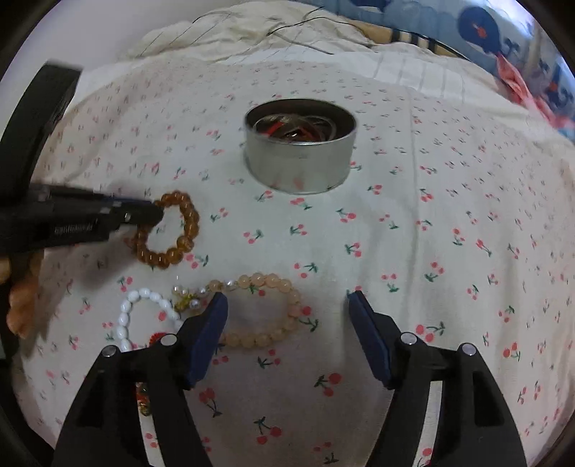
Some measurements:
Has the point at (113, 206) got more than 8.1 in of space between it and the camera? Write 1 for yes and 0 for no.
0
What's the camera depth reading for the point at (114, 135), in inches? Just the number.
10.5
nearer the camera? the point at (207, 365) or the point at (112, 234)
point at (207, 365)
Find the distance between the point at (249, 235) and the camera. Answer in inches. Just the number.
5.9
